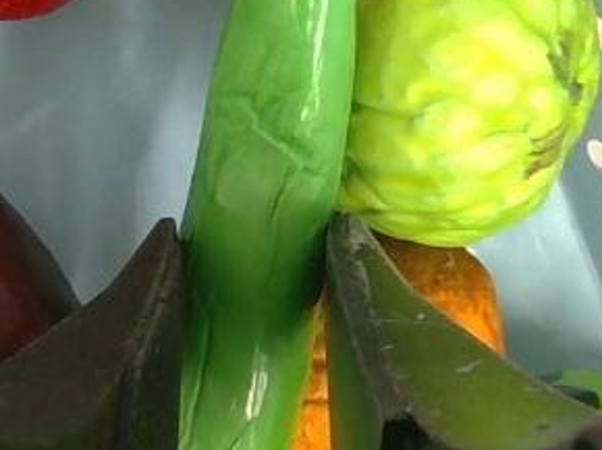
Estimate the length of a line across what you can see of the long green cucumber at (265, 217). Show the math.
Physical span ≈ 2.0 cm
Endpoints: (188, 204), (325, 227)
Apparent span = √((325 - 188)² + (227 - 204)²) = 139 px
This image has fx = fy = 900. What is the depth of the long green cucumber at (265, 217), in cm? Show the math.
Depth = focal length · physical span / apparent span = 900 · 2.0 / 139 = 12.9 cm
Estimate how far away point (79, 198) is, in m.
0.203
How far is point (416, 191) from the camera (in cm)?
15.1
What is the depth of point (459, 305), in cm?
17.9
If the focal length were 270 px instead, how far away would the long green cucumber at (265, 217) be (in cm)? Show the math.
Depth = focal length · physical span / apparent span = 270 · 2.0 / 139 = 3.9 cm
